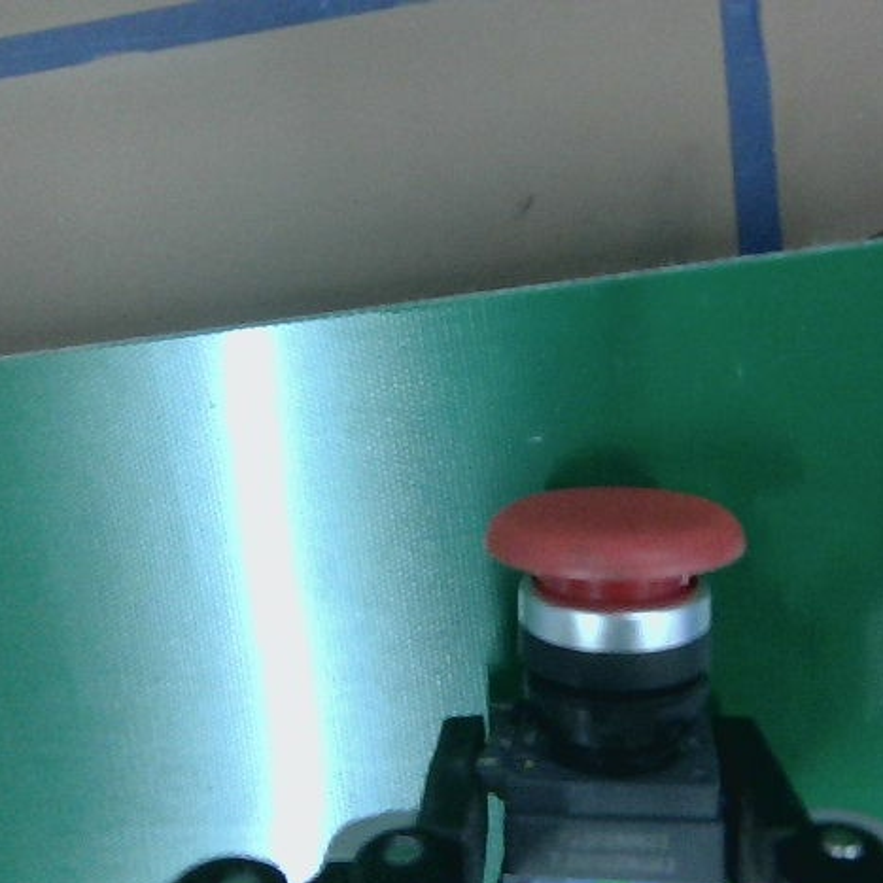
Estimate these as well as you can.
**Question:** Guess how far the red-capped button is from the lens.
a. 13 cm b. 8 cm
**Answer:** a. 13 cm

